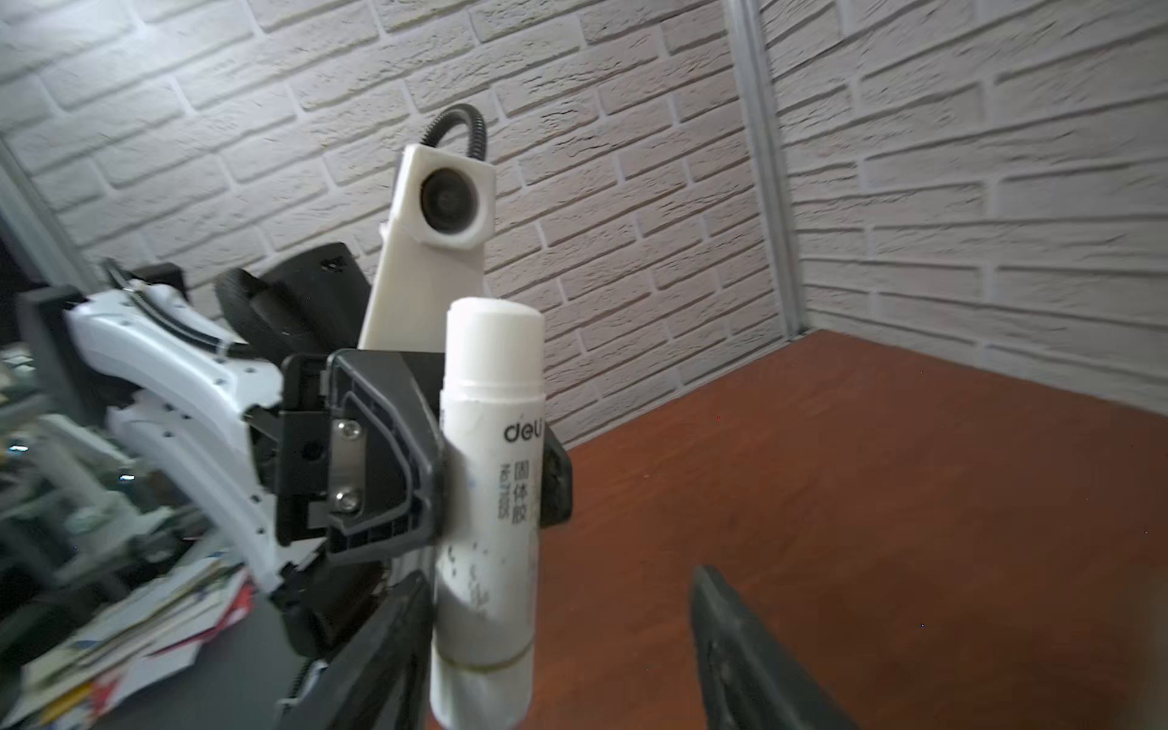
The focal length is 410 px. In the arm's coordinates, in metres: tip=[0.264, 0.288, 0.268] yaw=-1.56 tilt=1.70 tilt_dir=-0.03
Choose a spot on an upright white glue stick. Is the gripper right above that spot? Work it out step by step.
Upright white glue stick: at (494, 353)
Going straight down, the gripper lands at: (555, 590)
Offset right in the image: about 0.006 m, ignoring height (the point only appears left of the landing spot because of the viewpoint)
Offset up in the image: about 0.009 m
Image right, in the arm's axes = (cos(yaw), sin(yaw)) = (cos(-1.56), sin(-1.56)) = (0.011, -1.000)
Image up, in the arm's axes = (-sin(yaw), cos(yaw)) = (1.000, 0.011)
Move = offset right * image right + offset up * image up = 0.006 * (0.011, -1.000) + 0.009 * (1.000, 0.011) = (0.009, -0.006) m
Target = tip + move = (0.264, 0.288) + (0.009, -0.006) = (0.273, 0.282) m
Length of the move = sqrt(0.009^2 + (-0.006)^2) = 0.011 m
Lined up (within 0.02 m)? 0.011 < 0.02, so yes
